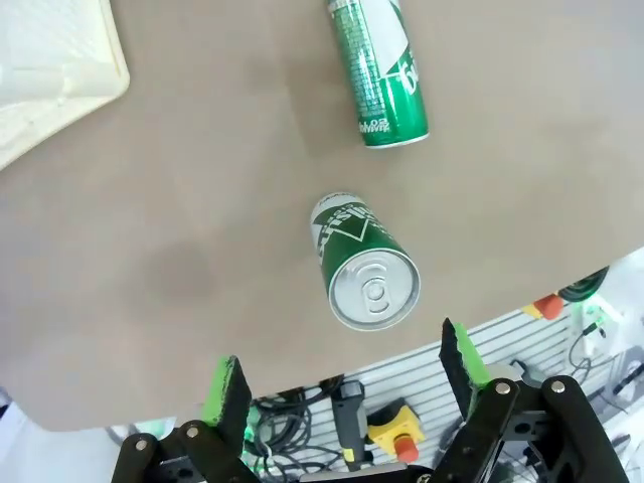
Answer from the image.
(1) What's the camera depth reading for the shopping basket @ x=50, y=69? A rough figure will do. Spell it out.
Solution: fourteen centimetres
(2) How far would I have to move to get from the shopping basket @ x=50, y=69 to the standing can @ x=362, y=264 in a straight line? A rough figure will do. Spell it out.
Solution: twenty centimetres
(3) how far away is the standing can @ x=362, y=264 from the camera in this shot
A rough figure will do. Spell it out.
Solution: nineteen centimetres
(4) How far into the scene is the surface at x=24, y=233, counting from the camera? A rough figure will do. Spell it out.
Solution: twenty-eight centimetres
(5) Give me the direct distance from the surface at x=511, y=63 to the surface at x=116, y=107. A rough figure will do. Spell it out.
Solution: thirty-five centimetres
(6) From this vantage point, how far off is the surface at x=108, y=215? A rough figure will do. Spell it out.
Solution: twenty-nine centimetres
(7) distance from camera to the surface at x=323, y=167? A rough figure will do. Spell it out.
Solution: thirty centimetres
